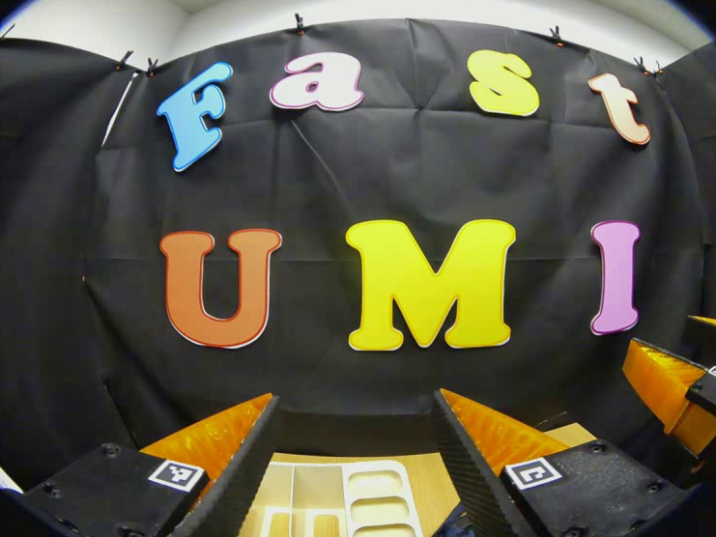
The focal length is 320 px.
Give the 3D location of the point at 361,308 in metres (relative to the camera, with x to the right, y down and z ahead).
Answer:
(0.008, 0.095, 0.632)

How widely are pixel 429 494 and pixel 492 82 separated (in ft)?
3.499

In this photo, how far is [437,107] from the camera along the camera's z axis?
608 mm

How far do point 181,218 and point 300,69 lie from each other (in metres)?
0.540

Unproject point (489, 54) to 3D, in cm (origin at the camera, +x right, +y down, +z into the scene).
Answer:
(35.2, -65.1, 56.9)

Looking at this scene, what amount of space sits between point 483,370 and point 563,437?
13.54 inches

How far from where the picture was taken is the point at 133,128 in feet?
2.094

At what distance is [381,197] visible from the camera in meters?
0.624

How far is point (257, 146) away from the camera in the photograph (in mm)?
654

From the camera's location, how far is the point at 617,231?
0.495 metres

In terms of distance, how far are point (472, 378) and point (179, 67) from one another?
130.3 centimetres

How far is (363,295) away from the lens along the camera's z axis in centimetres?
62.8

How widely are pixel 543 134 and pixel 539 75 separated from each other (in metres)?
0.226

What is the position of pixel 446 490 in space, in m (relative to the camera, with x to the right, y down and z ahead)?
(0.184, 0.517, 0.453)

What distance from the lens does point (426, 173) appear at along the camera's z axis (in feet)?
1.999

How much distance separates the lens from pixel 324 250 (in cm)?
64.4

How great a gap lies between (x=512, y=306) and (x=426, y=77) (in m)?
0.649

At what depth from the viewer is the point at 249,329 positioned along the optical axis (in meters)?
0.656
